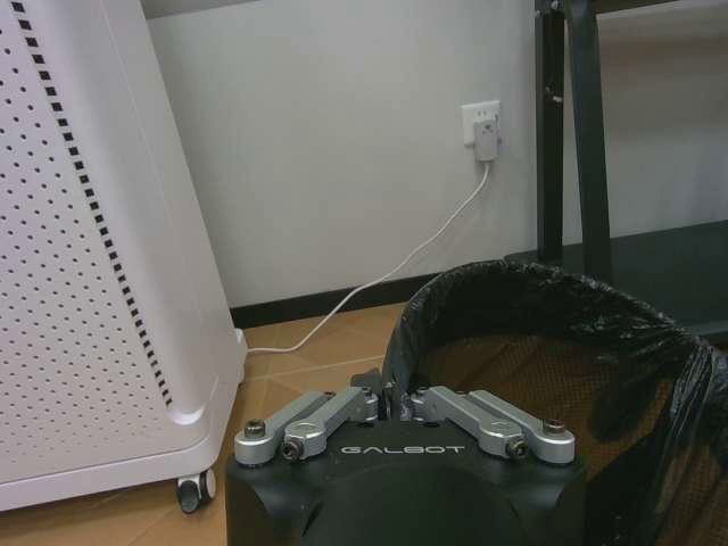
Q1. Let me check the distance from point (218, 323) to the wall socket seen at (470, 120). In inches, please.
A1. 26.6 in or so.

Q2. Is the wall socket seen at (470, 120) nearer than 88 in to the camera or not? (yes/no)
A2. Yes.

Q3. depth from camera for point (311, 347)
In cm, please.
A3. Looks like 98.9 cm.

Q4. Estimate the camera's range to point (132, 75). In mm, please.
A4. Estimated at 555 mm.

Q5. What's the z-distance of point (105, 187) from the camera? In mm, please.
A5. It's roughly 469 mm from the lens.

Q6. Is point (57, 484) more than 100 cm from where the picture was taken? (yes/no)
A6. No.

